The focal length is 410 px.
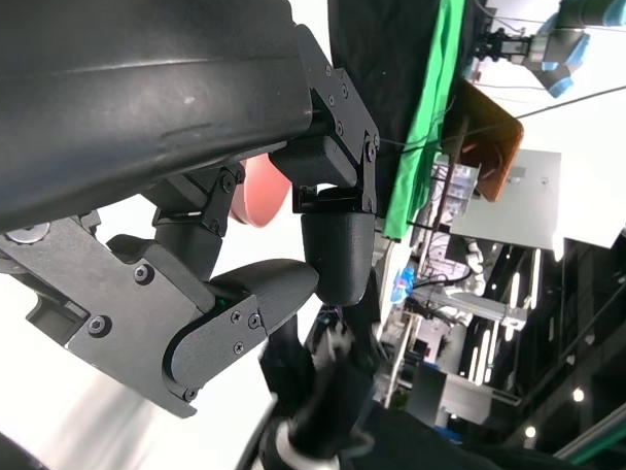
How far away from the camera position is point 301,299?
13.2 cm

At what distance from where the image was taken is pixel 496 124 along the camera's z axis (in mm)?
1093

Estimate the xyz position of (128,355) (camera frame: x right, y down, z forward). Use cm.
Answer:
(-3.8, 2.5, 8.5)

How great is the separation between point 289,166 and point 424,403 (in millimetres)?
3706

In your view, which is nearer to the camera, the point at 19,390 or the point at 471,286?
the point at 19,390

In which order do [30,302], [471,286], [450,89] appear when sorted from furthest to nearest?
[471,286] > [450,89] > [30,302]

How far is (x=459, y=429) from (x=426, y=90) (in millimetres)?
5444

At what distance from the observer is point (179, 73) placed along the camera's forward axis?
6.8cm

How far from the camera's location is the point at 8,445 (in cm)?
24.9

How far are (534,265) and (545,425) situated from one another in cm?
186.6

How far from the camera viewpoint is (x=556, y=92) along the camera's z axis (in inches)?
52.13

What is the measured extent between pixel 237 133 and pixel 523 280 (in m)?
5.994

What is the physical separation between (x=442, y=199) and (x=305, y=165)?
0.969 m

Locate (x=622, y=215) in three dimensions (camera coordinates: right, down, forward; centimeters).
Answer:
(157.6, -9.7, 203.3)

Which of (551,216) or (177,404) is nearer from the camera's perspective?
(177,404)

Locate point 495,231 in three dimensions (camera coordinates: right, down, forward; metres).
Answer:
(0.616, -0.012, 1.361)

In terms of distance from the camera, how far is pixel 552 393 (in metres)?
4.325

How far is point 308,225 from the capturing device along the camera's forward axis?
0.475 feet

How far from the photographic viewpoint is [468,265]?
2.557 m

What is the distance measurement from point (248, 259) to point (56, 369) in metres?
0.253

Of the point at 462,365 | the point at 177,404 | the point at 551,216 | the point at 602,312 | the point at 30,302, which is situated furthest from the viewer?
the point at 462,365

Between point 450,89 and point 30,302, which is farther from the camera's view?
point 450,89

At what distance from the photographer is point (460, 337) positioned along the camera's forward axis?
5.510 meters
